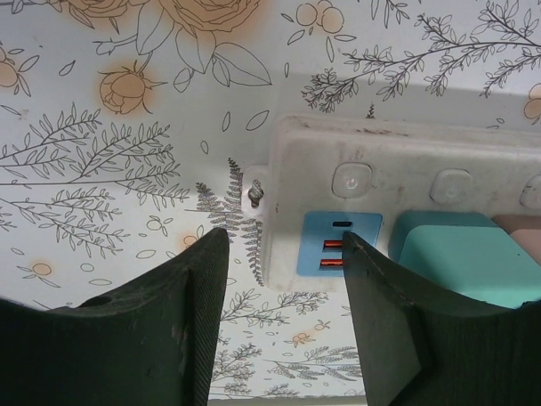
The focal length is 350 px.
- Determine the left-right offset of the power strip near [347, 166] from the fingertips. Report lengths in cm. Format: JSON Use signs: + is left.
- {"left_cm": -2.4}
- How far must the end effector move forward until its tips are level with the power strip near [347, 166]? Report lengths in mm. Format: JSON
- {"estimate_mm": 12}
